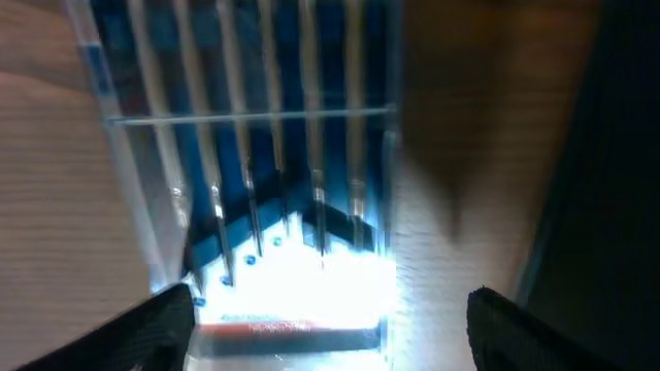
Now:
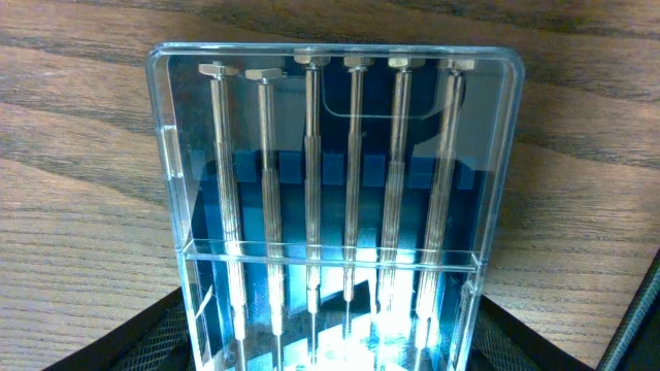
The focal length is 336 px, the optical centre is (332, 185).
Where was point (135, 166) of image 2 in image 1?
[57, 51]
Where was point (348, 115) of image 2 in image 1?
out of view
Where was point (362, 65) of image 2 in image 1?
out of view
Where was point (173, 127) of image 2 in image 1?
out of view
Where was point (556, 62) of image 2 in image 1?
out of view
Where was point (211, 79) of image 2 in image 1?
out of view
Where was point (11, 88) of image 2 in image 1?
out of view
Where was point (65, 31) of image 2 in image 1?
out of view
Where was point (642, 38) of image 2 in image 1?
out of view
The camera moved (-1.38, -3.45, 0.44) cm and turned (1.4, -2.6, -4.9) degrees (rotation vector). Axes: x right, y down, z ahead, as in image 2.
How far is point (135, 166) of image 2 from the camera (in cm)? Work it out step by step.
Match in image 1: (57, 51)
Lens distortion: small
Corrected for the turn = (57, 51) rotated by (-1.4, 2.6, 4.9) degrees = (95, 43)
Parallax in y = 43 - 166 = -123 px
Pixels from centre = 43 - 185 = -142 px
Depth = (focal length · move down - pixels from centre · move ahead) / parallax = (336 · (-3.45) - (-142) · 0.44) / (-123) = (-1159.2 - (-62.48)) / (-123) = -1096.72 / (-123) = 8.9 cm
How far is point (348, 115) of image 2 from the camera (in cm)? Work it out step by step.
Match in image 1: out of view, so can't triangulate
Depth by eye ≈ 6.6 cm
